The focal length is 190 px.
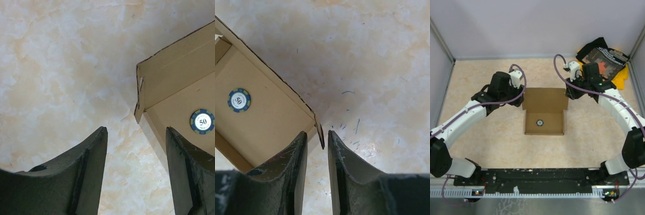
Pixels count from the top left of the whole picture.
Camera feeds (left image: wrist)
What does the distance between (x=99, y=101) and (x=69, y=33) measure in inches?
4.62

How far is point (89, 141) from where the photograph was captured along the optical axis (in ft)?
0.378

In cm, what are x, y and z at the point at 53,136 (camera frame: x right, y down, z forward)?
(-8.2, 4.5, 31.6)

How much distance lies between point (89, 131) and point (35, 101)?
0.096 meters

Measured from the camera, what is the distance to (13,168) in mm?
322

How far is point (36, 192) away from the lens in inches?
2.02

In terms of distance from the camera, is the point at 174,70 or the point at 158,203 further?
the point at 158,203

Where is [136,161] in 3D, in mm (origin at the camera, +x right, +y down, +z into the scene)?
(47, 84, 301)

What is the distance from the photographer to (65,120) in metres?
0.314

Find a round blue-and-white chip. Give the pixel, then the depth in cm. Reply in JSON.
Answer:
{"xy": [202, 121], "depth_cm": 28.7}

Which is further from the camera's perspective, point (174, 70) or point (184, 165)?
point (174, 70)

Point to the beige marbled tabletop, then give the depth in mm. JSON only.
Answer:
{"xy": [33, 67], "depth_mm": 319}

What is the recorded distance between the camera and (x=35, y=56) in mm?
319

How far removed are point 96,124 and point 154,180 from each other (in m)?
0.127

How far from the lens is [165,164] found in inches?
11.66

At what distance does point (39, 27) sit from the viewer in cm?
31.8

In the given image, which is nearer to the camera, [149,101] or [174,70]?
[174,70]

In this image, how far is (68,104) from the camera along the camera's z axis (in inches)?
12.33

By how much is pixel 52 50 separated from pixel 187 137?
0.253 meters
